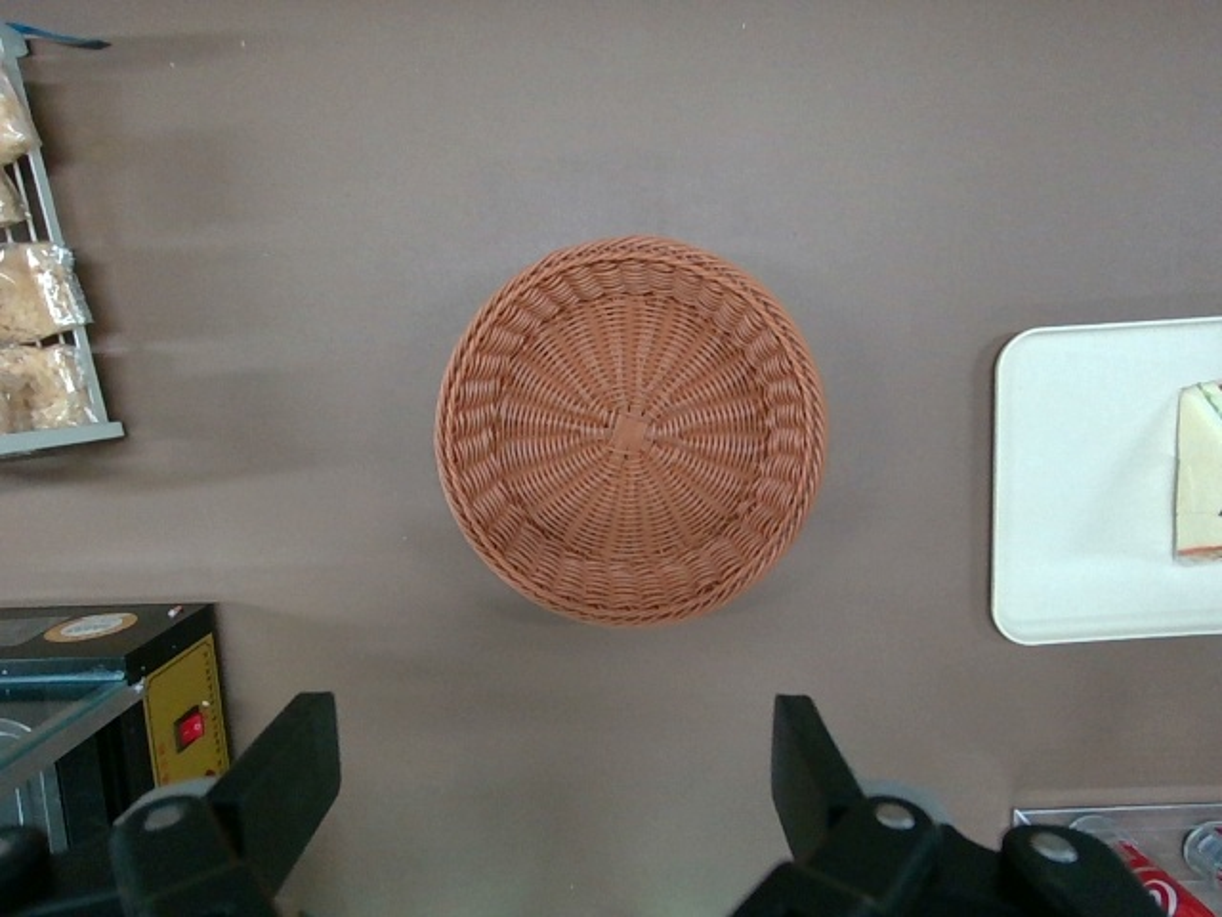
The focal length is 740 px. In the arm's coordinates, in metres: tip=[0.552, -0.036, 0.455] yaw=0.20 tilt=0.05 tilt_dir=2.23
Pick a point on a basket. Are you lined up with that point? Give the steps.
Basket: pixel (634, 419)
Spot straight below the gripper: (610, 466)
Error right in the picture ~ 0.020 m
Error up in the picture ~ 0.038 m
Picture right, in the arm's axes = (cos(yaw), sin(yaw)) = (cos(0.20), sin(0.20)) = (0.980, 0.199)
Picture up, in the arm's axes = (-sin(yaw), cos(yaw)) = (-0.199, 0.980)
Move = error right * picture right + error up * picture up = 0.020 * (0.980, 0.199) + 0.038 * (-0.199, 0.980) = (0.012, 0.041) m
New position = tip + move = (0.552, -0.036) + (0.012, 0.041) = (0.564, 0.005) m
Length of the move = sqrt(0.012**2 + 0.041**2) = 0.043 m
Lined up (within 0.02 m)? 0.043 >= 0.02, so no
